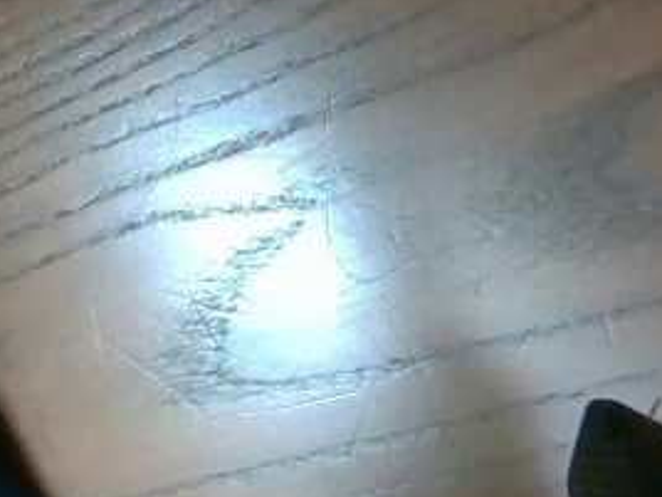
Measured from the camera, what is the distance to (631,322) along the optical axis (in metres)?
0.198

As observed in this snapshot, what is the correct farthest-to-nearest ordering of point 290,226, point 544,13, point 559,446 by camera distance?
point 559,446, point 290,226, point 544,13

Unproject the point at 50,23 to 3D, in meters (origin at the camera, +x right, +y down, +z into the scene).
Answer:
(-0.055, -0.045, 0.150)

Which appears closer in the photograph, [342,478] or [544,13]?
[544,13]

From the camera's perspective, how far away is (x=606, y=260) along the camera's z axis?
0.188m

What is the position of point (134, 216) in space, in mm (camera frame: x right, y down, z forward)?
(-44, -7, 175)

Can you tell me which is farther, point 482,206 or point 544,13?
point 482,206

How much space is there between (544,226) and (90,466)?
13.2 centimetres

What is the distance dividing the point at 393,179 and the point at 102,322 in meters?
0.077

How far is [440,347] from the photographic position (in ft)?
0.653

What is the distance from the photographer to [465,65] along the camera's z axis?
0.530 ft

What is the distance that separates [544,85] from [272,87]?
53mm

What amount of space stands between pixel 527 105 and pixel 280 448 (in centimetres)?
10.7

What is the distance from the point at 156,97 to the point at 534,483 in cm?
14.0

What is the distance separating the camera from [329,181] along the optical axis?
0.568 ft

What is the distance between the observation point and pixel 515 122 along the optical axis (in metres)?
0.169

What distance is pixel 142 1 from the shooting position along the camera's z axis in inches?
5.86

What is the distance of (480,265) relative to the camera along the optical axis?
0.615 ft

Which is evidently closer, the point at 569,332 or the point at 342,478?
the point at 569,332

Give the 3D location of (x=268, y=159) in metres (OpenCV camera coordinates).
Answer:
(-0.014, -0.019, 0.169)

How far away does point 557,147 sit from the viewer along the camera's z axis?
17.3cm

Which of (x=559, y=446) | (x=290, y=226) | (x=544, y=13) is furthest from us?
(x=559, y=446)
